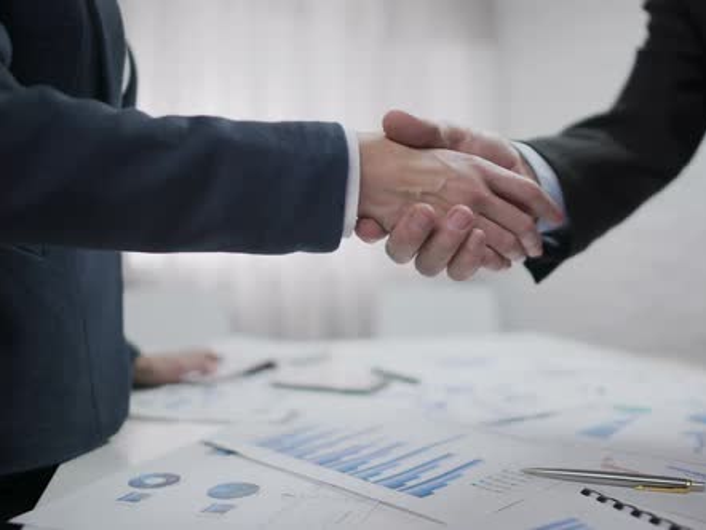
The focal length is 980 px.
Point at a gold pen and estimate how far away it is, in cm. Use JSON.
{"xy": [620, 479], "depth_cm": 69.3}
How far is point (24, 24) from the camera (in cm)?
74.7
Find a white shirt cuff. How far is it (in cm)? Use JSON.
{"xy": [352, 184], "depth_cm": 76.1}
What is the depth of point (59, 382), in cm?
77.4
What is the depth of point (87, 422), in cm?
80.9
